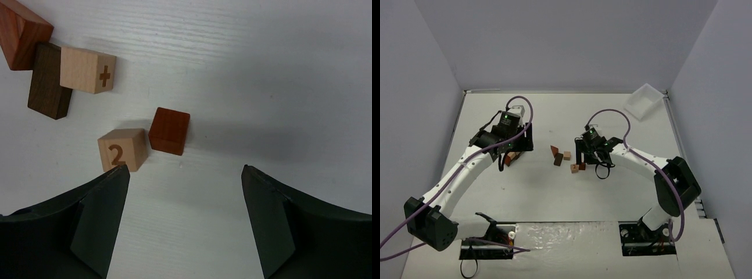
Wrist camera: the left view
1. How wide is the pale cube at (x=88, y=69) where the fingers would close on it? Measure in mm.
I'd put it at 40 mm.
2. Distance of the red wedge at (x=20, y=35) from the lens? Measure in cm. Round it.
17 cm from the camera.
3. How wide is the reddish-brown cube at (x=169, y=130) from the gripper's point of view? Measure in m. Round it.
Looks like 0.03 m.
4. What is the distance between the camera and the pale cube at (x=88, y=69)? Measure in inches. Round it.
Somewhere near 7 in.
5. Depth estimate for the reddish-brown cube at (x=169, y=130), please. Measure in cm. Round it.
It's about 19 cm away.
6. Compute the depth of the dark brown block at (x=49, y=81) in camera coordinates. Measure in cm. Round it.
It's roughly 19 cm from the lens.
